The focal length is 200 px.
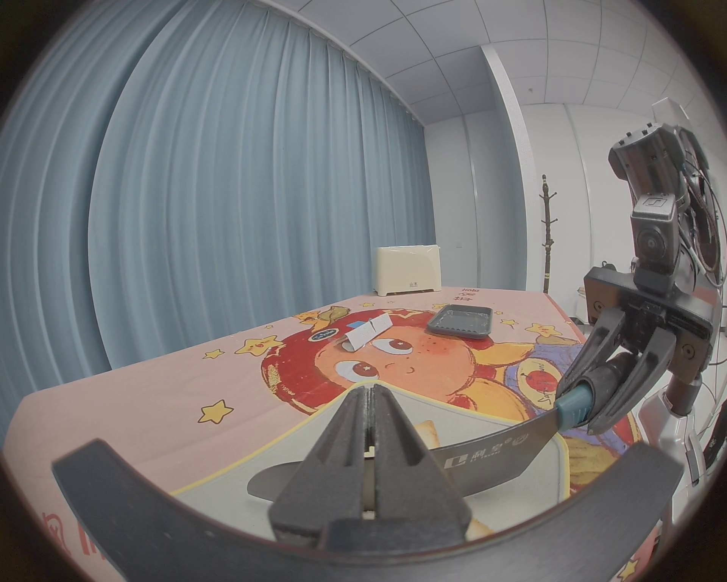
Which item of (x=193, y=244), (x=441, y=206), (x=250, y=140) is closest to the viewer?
(x=193, y=244)

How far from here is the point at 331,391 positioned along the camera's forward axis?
194 millimetres

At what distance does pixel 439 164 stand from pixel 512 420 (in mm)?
3194

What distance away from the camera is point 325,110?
1.058m

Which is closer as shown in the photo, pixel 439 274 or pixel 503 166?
pixel 439 274

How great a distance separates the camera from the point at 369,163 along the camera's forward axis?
1.490 meters

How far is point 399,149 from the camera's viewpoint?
1.888 meters

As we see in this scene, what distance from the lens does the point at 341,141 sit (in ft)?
3.949

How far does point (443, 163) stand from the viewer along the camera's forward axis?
7.958 ft

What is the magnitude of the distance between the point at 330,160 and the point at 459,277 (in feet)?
7.530

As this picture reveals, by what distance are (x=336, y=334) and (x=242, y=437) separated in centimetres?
23.8

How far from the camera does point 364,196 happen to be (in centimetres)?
145.7

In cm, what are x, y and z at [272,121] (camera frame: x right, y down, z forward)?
(-48.6, -90.9, 80.3)

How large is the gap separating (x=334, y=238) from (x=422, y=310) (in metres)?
0.924

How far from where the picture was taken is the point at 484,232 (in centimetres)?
228.5

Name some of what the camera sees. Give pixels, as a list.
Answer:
- knife (485,456)

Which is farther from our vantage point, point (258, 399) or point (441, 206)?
point (441, 206)

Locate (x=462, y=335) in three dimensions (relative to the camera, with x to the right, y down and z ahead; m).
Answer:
(0.161, 0.074, 0.291)
